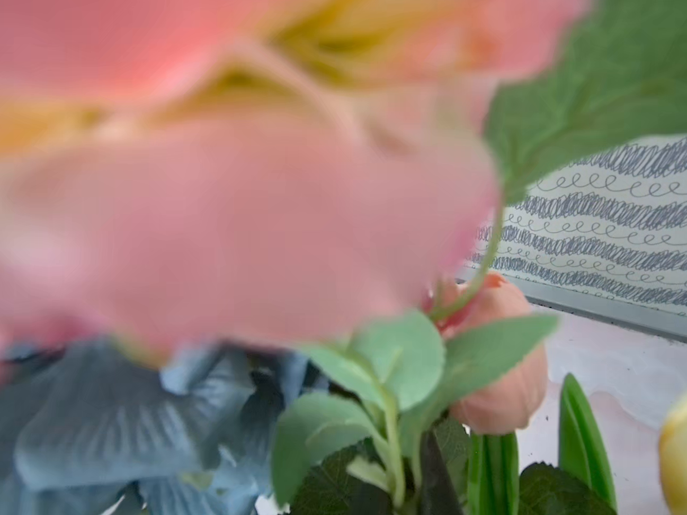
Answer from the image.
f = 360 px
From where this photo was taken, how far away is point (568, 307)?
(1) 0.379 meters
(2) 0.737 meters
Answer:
1
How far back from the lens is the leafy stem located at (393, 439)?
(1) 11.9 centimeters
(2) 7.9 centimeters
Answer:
2
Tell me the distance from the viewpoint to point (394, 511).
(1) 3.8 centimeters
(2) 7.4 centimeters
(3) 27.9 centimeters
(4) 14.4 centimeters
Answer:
2
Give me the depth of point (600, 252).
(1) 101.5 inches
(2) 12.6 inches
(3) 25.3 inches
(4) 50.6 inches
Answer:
2
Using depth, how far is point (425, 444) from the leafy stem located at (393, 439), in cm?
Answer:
1.0 centimeters
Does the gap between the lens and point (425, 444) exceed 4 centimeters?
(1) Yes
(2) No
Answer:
1
